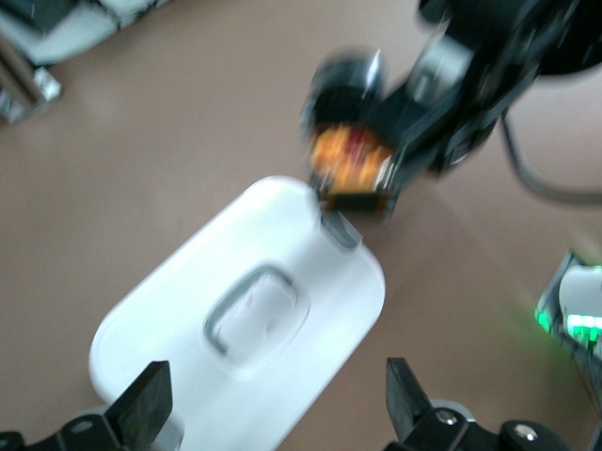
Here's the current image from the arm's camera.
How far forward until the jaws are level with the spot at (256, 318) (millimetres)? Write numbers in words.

Two hundred seventy millimetres.

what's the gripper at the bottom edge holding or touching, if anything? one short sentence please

its left finger seems to be at the edge of the white lid-like piece, but it doesn't look gripped between both fingers.

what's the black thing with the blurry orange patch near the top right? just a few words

part of another robot arm

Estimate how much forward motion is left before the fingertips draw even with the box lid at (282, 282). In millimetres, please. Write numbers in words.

Two hundred ninety-one millimetres.

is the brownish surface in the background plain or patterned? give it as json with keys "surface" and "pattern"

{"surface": "brownish background", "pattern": "plain"}

